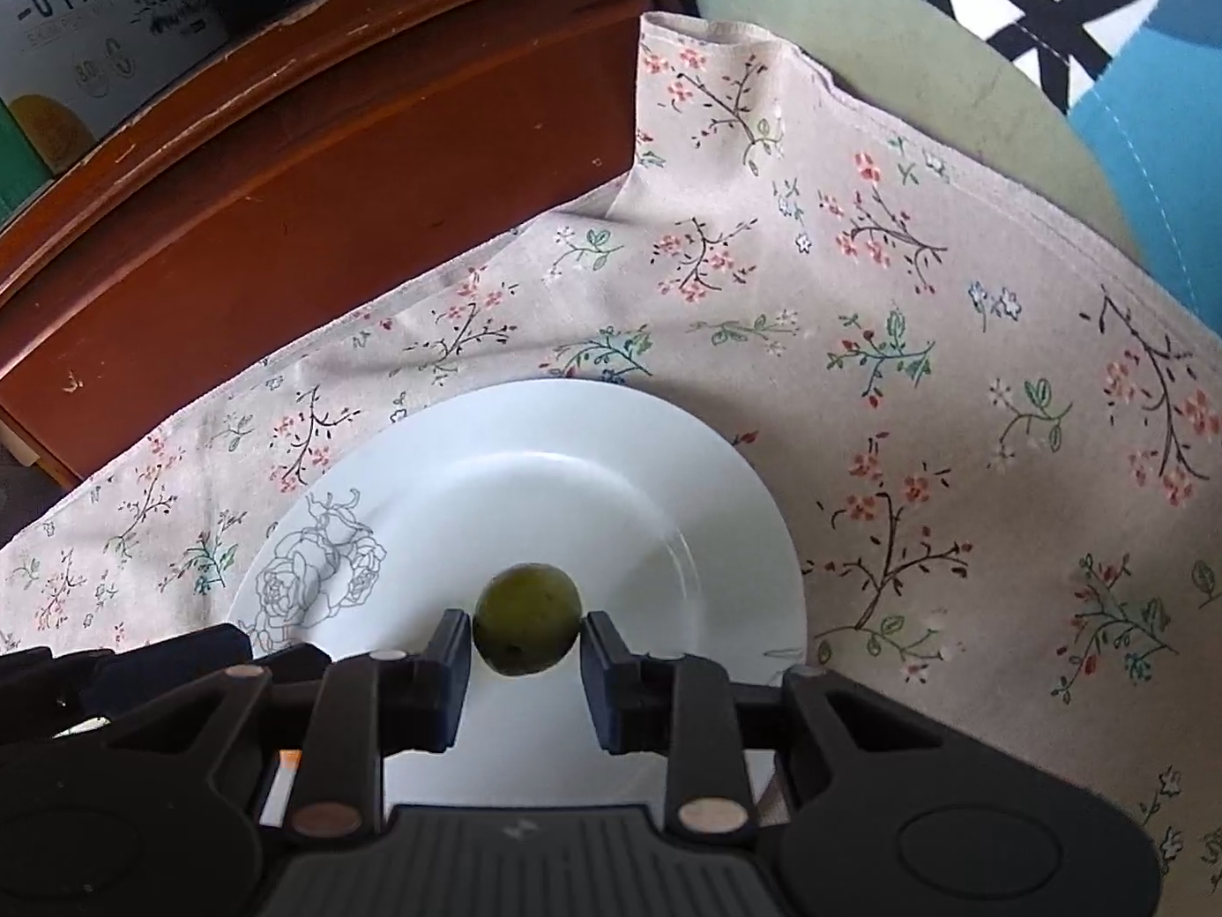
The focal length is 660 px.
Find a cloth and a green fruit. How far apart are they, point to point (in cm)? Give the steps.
Cloth: at (969, 409), depth ~ 18.1 cm
Green fruit: at (528, 621), depth ~ 14.1 cm
Difference across the image ~ 15.7 cm
Depth difference = 18.1 - 14.1 = 4.0 cm
Distance = sqrt(difference across the image**2 + depth difference**2) = sqrt(15.7**2 + 4.0**2) = 16.2 cm
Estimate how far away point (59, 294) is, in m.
0.279
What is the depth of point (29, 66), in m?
0.206
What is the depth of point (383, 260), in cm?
32.5
